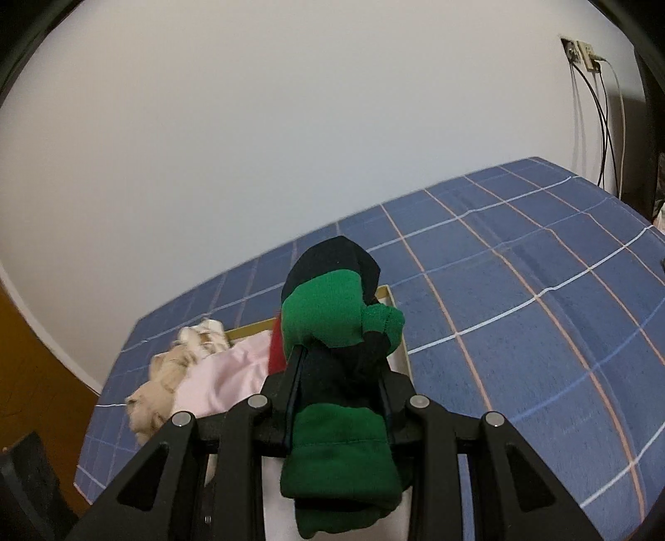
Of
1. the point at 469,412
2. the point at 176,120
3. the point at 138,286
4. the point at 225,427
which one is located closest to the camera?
the point at 225,427

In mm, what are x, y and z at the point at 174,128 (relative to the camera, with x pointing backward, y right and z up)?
(-324, -272, 271)

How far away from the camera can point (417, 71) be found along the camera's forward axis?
0.30 metres

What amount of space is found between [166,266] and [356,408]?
56.8 cm

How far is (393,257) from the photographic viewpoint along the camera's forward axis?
322 mm

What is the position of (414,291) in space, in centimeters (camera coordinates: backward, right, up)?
(-26.7, 8.8, -0.7)

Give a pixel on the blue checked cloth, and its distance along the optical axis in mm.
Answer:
(520,300), 198 mm

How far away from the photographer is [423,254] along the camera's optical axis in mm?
305

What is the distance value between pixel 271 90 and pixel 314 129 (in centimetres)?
9.8

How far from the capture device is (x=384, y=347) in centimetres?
9.7

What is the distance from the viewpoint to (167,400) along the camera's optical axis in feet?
0.69

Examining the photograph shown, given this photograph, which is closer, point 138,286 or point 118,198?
point 118,198

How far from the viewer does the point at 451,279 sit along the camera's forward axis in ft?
0.84

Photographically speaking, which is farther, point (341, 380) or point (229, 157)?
point (229, 157)

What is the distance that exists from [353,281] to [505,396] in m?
0.15

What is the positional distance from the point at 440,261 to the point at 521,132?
0.39 metres

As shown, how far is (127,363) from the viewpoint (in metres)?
0.41

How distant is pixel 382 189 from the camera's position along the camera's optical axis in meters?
0.44
